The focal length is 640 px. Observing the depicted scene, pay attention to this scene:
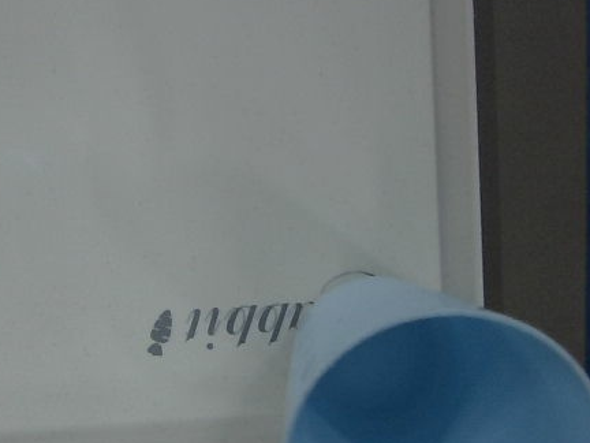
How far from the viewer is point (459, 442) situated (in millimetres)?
204

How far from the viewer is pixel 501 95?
0.749ft

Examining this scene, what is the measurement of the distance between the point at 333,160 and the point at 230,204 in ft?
0.130

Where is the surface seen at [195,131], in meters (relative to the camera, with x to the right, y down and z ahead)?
(-0.035, -0.031, 0.219)

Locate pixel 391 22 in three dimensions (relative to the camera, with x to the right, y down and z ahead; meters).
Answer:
(0.033, -0.068, 0.219)

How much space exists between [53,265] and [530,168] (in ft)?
0.567

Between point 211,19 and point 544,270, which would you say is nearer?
point 211,19

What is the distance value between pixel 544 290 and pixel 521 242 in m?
0.020

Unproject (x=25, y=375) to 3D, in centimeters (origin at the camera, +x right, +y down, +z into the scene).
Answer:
(-9.7, 5.6, 22.4)

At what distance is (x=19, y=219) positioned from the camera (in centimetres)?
21.8

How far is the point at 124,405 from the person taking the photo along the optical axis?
0.749 feet

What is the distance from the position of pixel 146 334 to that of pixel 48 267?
0.042 meters

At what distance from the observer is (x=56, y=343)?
22.4 cm

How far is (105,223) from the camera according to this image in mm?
220

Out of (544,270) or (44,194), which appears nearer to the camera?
(44,194)

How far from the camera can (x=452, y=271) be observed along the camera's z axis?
23.1 cm

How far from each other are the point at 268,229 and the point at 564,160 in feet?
0.354

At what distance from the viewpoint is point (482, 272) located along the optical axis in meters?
0.235

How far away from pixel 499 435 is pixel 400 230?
0.240ft

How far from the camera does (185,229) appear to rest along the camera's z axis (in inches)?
8.77
